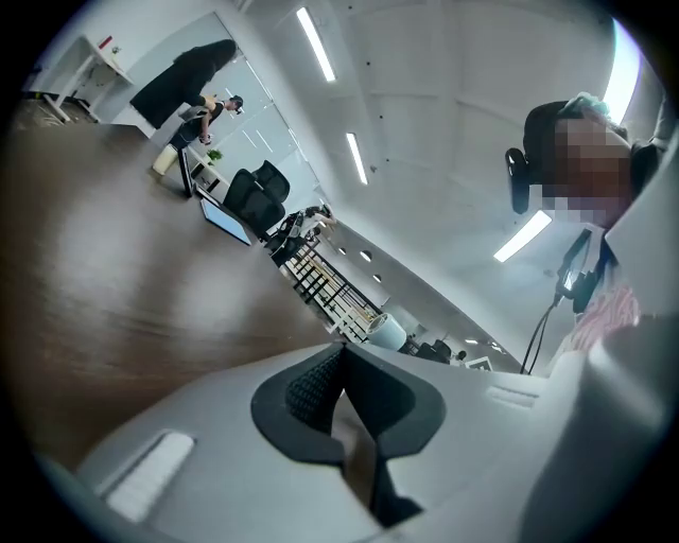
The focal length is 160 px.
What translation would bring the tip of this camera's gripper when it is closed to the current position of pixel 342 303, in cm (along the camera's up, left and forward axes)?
(-93.9, -0.7, 404.8)

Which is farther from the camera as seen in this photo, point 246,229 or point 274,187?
point 274,187

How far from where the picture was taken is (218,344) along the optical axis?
15.6 centimetres

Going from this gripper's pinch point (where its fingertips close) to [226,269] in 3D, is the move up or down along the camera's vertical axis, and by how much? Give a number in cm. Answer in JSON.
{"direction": "up", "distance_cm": 4.6}

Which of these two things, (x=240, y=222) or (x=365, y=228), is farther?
(x=365, y=228)

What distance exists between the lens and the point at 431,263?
3539 mm

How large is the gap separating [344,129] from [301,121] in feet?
3.357

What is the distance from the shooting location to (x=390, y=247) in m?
3.942

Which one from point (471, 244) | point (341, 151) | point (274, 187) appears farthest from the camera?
point (341, 151)

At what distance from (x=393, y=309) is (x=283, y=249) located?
5.225m

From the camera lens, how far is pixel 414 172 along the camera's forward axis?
3.102 metres

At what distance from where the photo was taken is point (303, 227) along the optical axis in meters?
2.350

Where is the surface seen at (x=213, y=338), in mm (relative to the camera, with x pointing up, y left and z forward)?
(-89, 157, 156)

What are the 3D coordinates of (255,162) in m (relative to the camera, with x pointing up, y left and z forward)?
(2.083, 1.732, 2.649)

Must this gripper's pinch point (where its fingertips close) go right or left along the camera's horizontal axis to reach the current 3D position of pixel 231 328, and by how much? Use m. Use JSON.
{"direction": "left", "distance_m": 0.168}

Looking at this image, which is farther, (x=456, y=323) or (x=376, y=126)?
(x=456, y=323)

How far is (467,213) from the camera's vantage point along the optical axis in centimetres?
280.7

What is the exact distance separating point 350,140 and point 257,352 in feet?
11.250

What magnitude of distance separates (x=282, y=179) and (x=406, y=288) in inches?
216.28

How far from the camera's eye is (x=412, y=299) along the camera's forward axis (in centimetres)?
552.6

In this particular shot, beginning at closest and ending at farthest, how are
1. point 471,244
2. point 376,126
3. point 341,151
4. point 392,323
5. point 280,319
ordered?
point 392,323 → point 280,319 → point 376,126 → point 471,244 → point 341,151

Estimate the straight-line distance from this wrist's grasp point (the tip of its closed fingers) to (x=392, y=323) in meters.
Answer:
0.187

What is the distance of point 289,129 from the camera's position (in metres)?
2.668

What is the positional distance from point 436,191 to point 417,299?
3787 mm

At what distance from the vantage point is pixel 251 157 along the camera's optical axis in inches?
99.91

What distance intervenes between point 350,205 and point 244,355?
526.4 centimetres

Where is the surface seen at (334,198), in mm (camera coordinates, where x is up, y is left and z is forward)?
(2146, 217, 4833)
